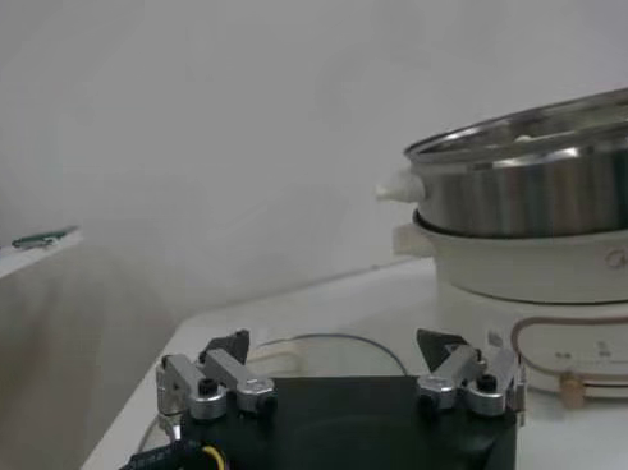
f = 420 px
From the lens, the point at [441, 79] is about 68.3 centimeters away.
From the lens, the point at [276, 355] is about 54.9 centimeters away.
From the lens, the point at [374, 75] is about 68.6 centimeters away.
From the lens, the point at [532, 381] is about 35.3 centimeters away.
From the lens, the point at [481, 276] is about 36.0 centimeters away.
From the lens, the point at [361, 288] is about 70.4 centimeters away.
